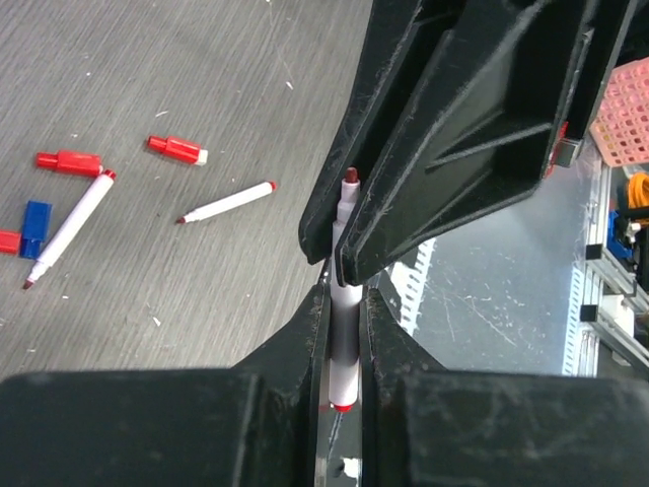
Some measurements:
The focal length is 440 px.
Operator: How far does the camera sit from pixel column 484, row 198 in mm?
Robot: ~140 mm
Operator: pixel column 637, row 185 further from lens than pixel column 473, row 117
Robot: Yes
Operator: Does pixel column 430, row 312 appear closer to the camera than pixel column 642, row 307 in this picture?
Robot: Yes
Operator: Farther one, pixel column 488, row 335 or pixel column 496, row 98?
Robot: Pixel column 488, row 335
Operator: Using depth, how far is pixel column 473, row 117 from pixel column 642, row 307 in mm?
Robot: ~941 mm
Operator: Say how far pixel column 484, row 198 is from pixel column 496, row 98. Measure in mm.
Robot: ~31 mm
